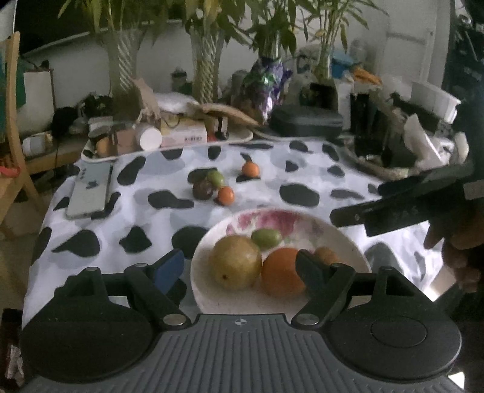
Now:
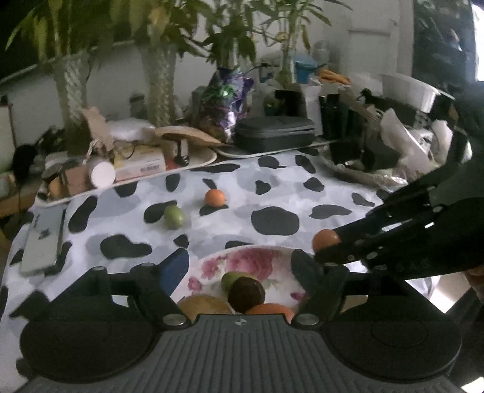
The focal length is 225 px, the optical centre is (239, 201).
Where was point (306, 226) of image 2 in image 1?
[325, 203]
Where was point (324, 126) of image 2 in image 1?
[352, 121]
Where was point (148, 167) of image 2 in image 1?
[191, 137]
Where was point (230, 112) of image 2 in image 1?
[269, 98]
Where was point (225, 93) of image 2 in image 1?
[266, 80]
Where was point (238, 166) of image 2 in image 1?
[271, 146]
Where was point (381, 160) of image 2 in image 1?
[398, 159]
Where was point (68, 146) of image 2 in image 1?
[116, 112]
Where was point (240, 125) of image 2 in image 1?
[277, 110]
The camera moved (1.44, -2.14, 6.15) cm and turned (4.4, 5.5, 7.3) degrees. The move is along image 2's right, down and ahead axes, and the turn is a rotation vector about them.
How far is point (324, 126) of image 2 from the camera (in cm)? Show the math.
In image 1: (352, 121)
Lens distortion: too large to triangulate
Depth by eye ≈ 65.8 cm
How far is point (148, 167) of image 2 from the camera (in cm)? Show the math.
In image 1: (191, 137)
Lens distortion: too large to triangulate
Depth by eye ≈ 43.4 cm
